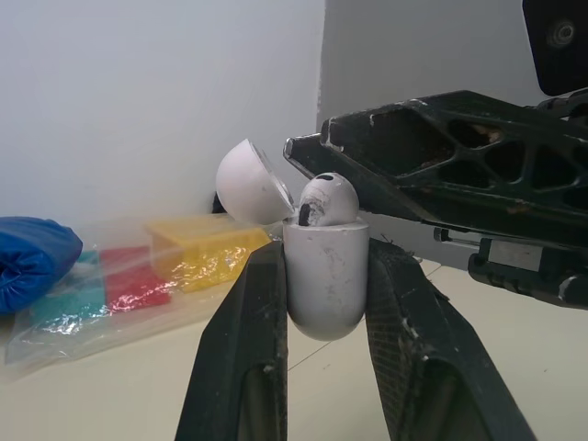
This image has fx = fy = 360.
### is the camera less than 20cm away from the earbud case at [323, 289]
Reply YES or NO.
YES.

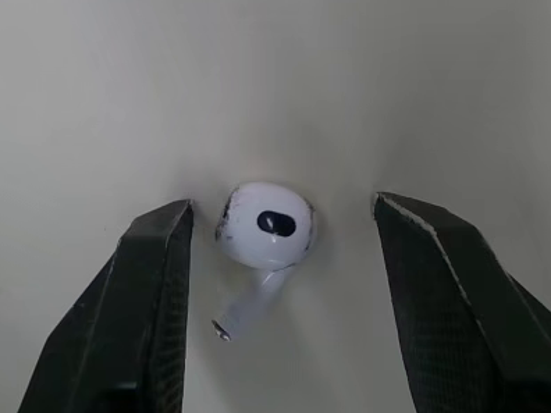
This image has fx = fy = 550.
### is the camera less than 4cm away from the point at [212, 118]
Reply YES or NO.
NO.

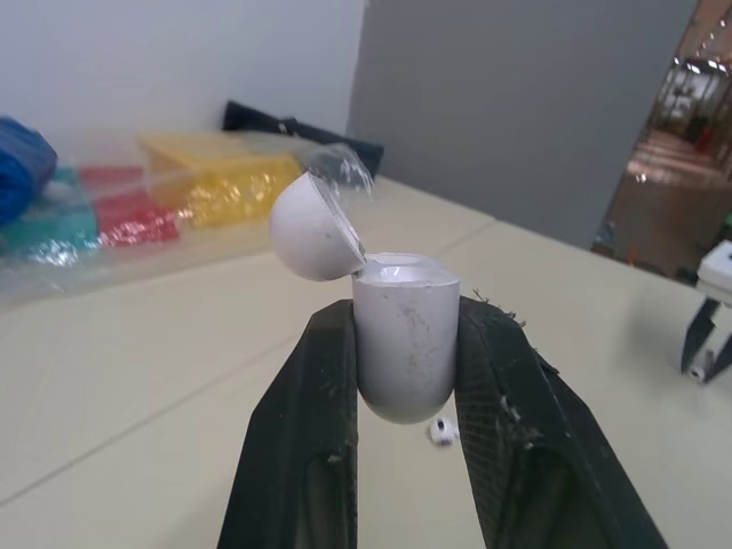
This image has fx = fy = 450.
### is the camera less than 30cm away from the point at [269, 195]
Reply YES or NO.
NO.

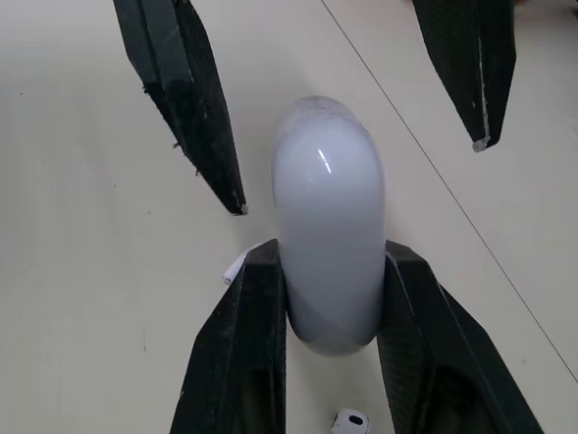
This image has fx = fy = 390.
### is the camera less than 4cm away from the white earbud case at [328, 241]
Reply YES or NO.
NO.

